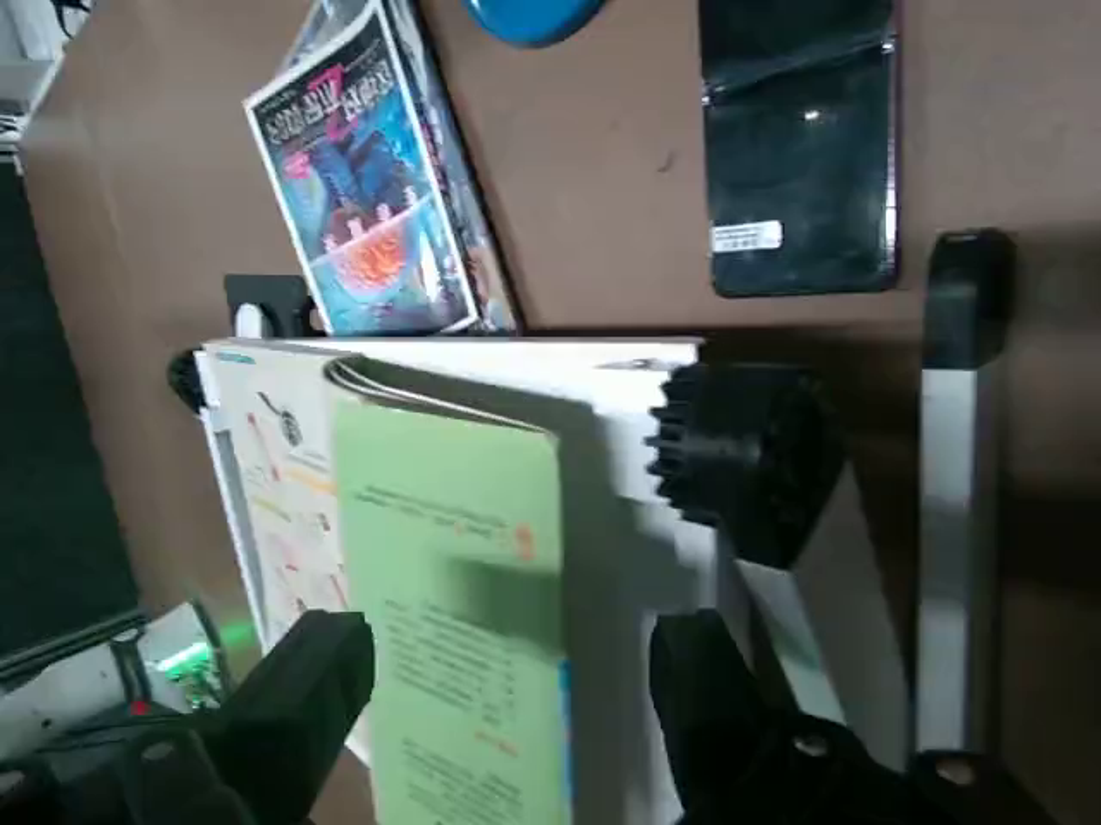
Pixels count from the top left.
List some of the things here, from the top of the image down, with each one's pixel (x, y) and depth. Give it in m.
- black plastic package: [800, 95], 0.241 m
- comic book: [344, 150], 0.442 m
- green book: [451, 521], 0.188 m

